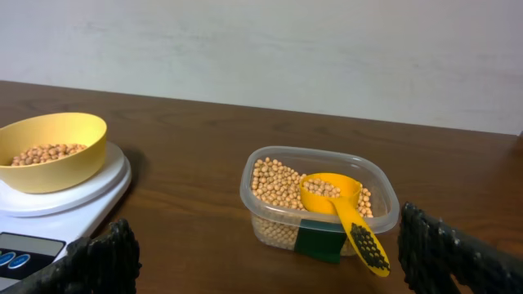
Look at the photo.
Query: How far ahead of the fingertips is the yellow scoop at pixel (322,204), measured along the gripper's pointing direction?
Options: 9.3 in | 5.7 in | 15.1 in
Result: 5.7 in
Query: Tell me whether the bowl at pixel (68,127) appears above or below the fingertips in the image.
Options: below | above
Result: above
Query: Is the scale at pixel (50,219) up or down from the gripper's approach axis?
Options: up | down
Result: down
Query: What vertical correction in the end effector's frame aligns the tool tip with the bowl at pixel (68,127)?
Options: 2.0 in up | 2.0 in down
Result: 2.0 in down
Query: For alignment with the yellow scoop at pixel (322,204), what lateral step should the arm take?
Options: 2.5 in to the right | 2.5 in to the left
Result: 2.5 in to the right
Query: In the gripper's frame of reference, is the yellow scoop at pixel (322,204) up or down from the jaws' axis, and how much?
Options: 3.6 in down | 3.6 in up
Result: 3.6 in down
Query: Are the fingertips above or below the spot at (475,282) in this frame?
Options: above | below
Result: above
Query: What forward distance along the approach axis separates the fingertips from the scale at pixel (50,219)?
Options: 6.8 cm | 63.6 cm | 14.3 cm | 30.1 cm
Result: 14.3 cm
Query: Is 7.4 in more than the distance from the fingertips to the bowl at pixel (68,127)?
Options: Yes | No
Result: No
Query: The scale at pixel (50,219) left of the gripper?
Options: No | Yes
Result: Yes
